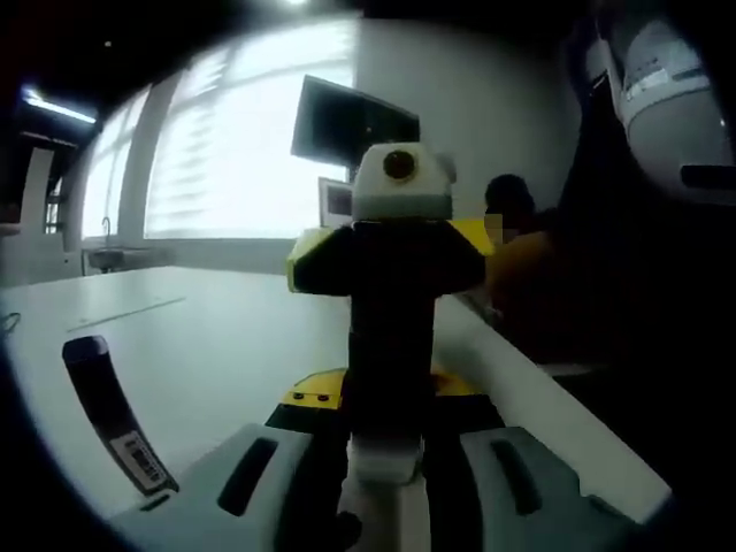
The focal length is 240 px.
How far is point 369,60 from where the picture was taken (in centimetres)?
120.9

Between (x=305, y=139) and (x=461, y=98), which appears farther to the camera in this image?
(x=461, y=98)

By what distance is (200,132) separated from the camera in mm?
1270

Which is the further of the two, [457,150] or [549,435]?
[457,150]

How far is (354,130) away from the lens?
2.989 ft

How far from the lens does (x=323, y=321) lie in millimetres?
364

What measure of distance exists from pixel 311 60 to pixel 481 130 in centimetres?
128.4

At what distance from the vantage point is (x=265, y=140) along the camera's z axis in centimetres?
126.1

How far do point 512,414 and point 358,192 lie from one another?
0.210 metres

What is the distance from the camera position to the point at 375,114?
95.5cm

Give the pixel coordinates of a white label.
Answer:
(139, 460)

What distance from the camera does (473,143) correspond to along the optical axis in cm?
118.0

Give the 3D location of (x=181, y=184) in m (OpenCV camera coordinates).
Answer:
(-1.439, -0.594, 1.286)

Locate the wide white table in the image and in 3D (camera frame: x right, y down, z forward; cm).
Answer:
(219, 334), at (-20.6, 9.0, 26.1)

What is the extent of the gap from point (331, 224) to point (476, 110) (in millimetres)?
1131

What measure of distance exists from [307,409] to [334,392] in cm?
1.7

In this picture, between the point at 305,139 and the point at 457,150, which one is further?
the point at 457,150

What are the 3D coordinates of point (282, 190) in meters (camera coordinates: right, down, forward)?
(-0.536, -0.426, 1.268)

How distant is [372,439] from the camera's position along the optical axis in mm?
88
